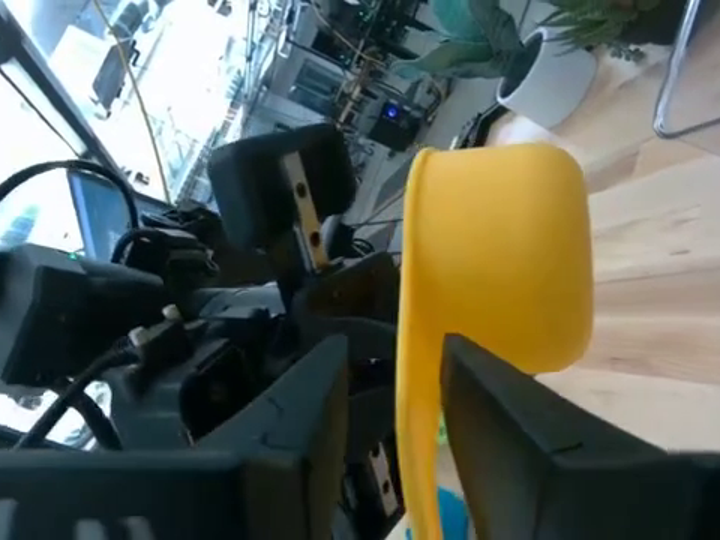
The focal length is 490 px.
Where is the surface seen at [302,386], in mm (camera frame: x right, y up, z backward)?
(-9, -19, -78)

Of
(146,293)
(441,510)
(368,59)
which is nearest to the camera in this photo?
(146,293)

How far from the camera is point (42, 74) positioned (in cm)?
234.8

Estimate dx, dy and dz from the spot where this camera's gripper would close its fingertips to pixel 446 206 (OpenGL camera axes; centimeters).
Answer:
(1.4, 3.6, -1.9)

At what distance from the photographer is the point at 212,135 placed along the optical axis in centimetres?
487.9

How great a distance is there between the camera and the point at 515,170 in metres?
0.132

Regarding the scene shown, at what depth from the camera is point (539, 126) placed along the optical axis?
669mm

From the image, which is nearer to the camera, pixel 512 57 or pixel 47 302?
pixel 47 302

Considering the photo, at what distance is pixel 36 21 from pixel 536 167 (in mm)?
4738

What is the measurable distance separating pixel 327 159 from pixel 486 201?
97mm

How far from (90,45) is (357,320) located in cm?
502.6

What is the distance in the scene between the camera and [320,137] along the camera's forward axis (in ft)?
0.665

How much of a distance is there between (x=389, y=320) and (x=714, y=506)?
0.565ft

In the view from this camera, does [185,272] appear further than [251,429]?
Yes

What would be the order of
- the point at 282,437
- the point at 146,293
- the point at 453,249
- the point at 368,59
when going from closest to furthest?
the point at 282,437 < the point at 453,249 < the point at 146,293 < the point at 368,59

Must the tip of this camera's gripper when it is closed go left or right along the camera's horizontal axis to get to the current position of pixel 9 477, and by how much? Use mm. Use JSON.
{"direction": "left", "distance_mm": 33}

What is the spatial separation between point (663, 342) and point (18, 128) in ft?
14.871

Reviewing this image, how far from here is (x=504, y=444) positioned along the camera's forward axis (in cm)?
7.0

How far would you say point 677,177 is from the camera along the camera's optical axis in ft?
1.277

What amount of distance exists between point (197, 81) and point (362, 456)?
5.185 meters

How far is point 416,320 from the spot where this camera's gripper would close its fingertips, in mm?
18

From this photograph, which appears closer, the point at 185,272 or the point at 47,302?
the point at 47,302

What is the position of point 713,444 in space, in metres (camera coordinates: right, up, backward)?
(0.203, -0.101, -0.280)

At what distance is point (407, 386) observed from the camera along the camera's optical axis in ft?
0.378

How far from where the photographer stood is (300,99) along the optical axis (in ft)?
16.001

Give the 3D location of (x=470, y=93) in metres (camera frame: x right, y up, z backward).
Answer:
(0.940, 1.504, -4.154)

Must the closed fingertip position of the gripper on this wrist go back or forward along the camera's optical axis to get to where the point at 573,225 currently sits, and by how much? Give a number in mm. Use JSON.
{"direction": "forward", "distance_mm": 21}
